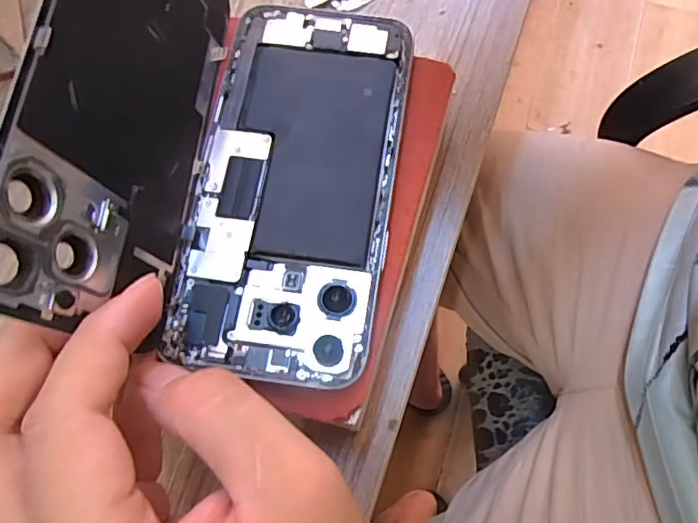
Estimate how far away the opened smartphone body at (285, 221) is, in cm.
21.2
